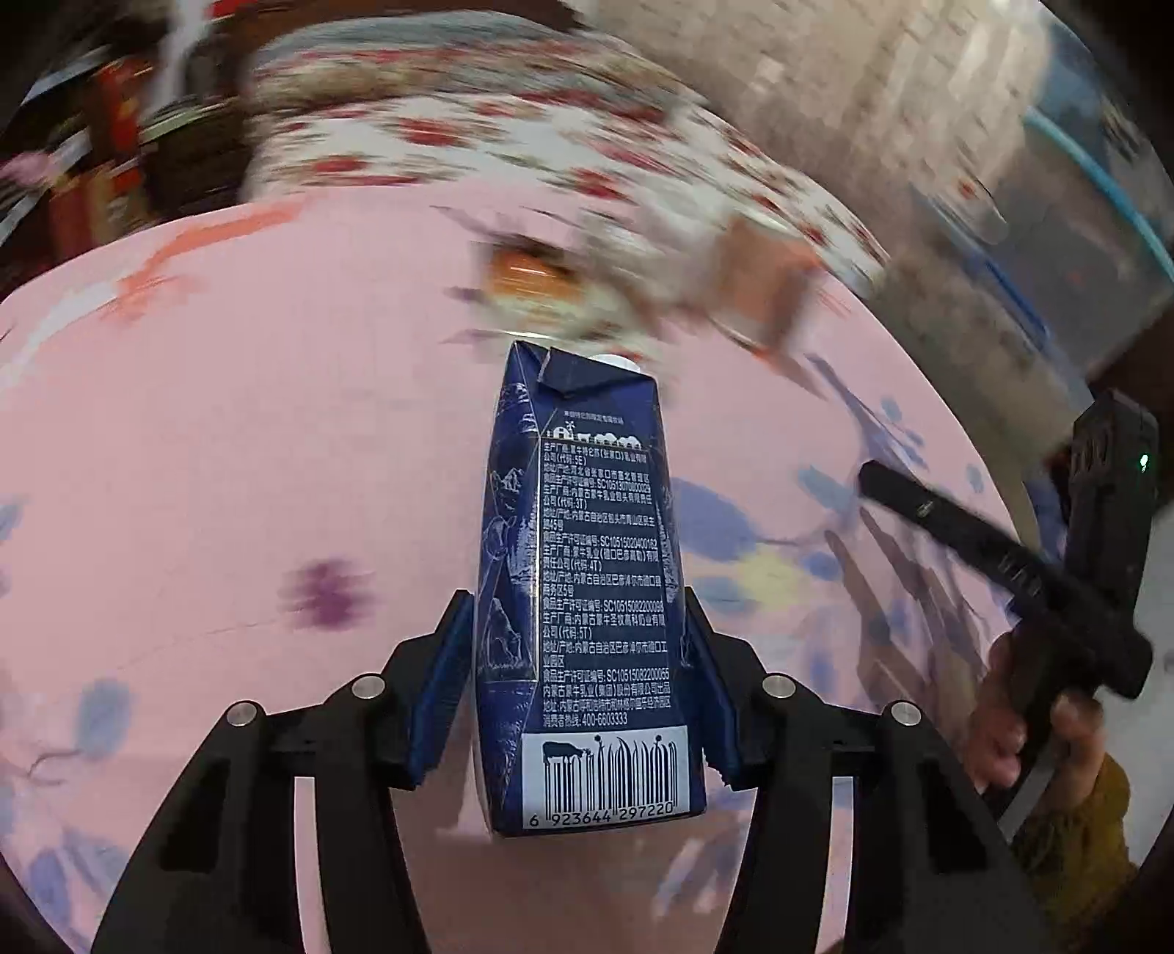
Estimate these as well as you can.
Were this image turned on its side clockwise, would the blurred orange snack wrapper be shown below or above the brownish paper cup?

Above.

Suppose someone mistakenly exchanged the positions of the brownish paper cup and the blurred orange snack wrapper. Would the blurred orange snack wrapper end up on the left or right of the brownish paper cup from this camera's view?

Right.

